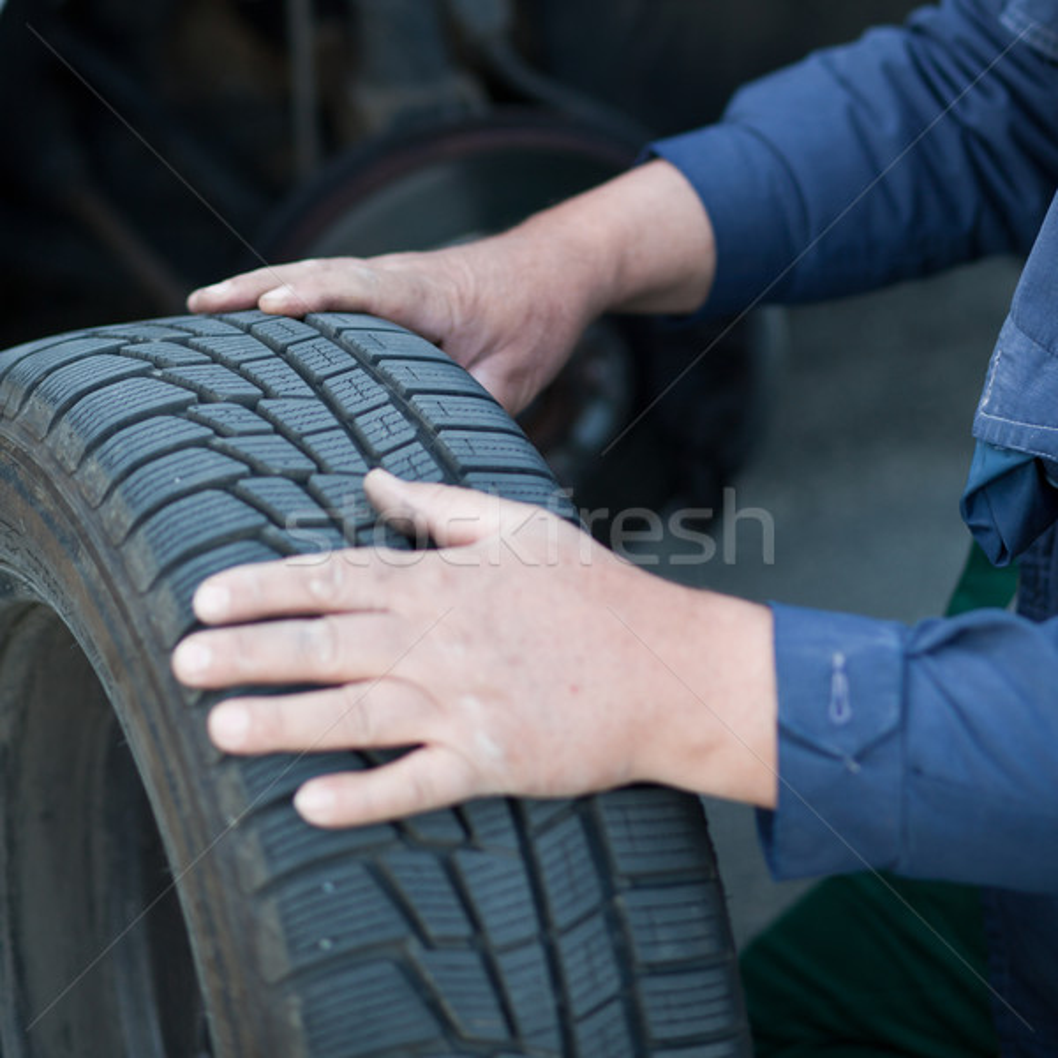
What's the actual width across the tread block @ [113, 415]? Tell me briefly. 2.7 cm
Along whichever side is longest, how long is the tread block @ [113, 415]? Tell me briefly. I'd say 5.5 cm.
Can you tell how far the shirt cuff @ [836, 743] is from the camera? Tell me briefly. Depth: 60.5 cm.
